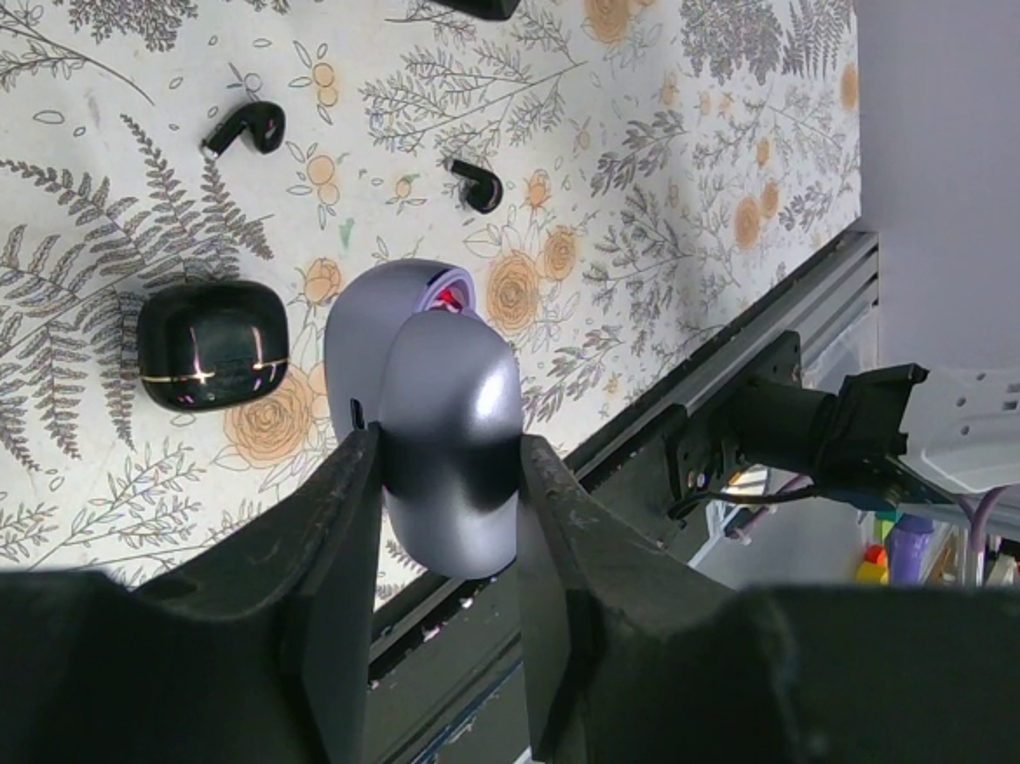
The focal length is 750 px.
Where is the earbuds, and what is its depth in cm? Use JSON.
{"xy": [251, 121], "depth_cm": 26.9}
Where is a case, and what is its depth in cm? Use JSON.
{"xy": [213, 346], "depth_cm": 25.2}
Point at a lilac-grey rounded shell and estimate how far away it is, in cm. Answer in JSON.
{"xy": [448, 398], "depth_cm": 13.3}
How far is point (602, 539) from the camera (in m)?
0.09
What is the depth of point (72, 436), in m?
0.25
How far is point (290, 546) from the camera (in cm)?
8.7
